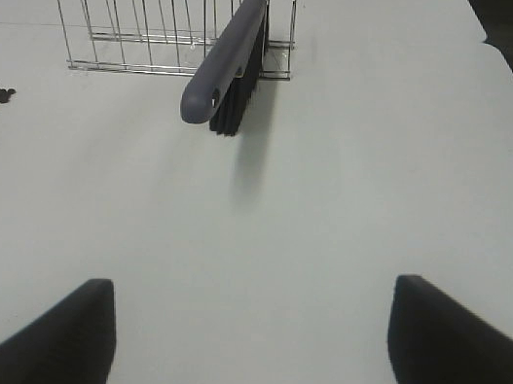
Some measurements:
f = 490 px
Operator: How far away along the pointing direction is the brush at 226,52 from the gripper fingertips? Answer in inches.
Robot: Around 14.1 in forward.
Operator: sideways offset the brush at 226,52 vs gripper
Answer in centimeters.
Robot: For the brush at 226,52: 1.5 cm left.
